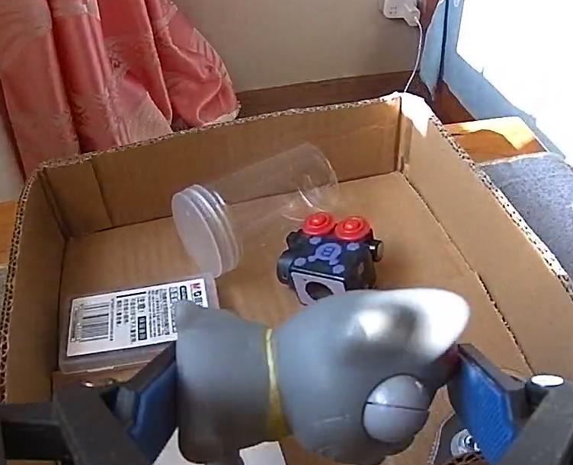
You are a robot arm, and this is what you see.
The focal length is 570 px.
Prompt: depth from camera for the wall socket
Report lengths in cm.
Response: The wall socket has a depth from the camera of 138.7 centimetres.

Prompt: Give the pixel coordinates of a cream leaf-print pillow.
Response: I can't tell, because I don't see any cream leaf-print pillow.

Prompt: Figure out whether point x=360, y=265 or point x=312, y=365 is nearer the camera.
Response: Out of point x=312, y=365 and point x=360, y=265, closest to the camera is point x=312, y=365.

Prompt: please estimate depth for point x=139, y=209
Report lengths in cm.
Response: The z-distance from the camera to point x=139, y=209 is 36.7 centimetres.

